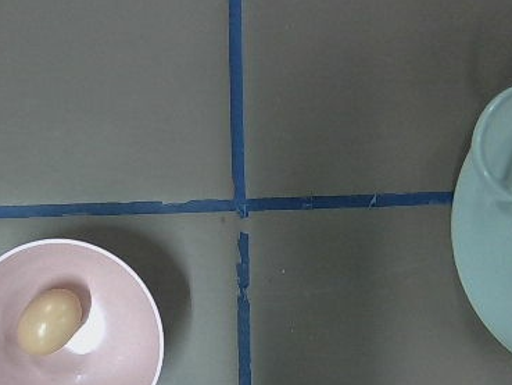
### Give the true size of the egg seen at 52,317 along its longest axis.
5.7 centimetres.

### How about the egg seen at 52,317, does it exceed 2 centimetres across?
Yes.

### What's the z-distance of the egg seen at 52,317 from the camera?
49.2 centimetres.

